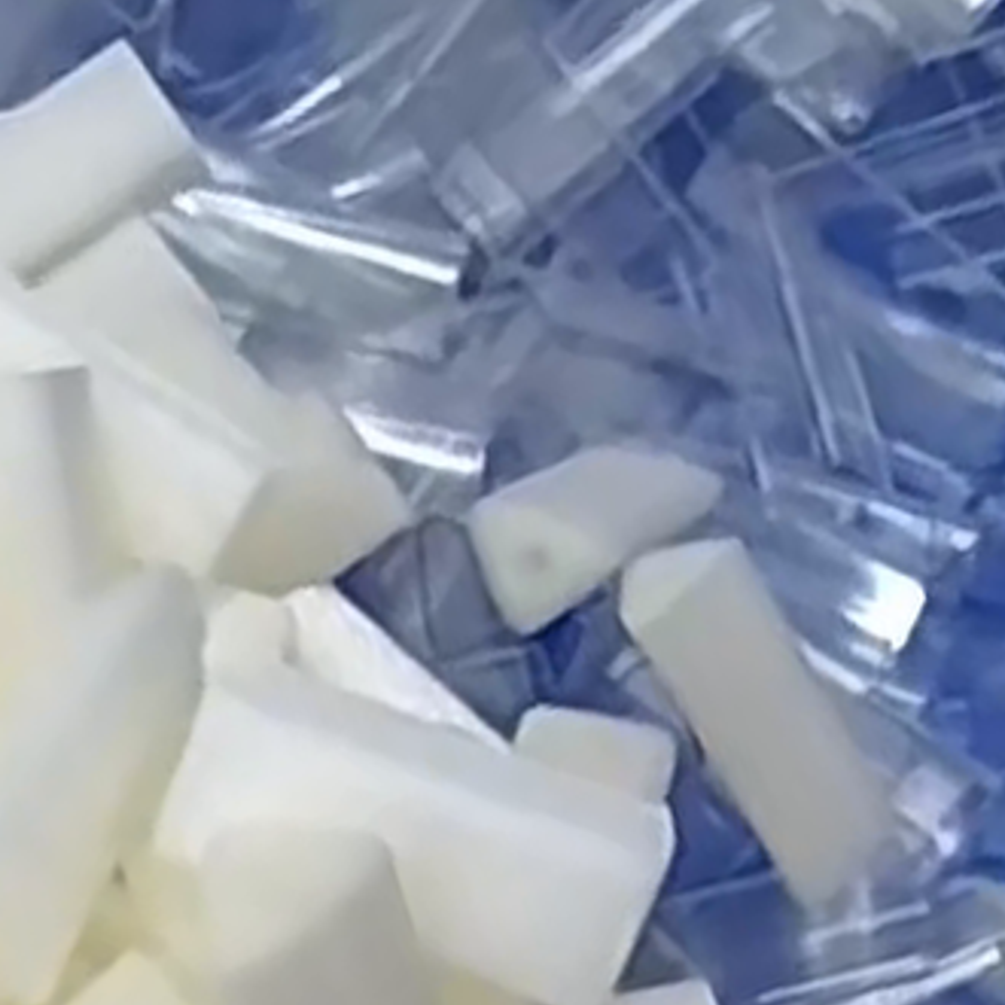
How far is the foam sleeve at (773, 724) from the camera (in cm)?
29.3
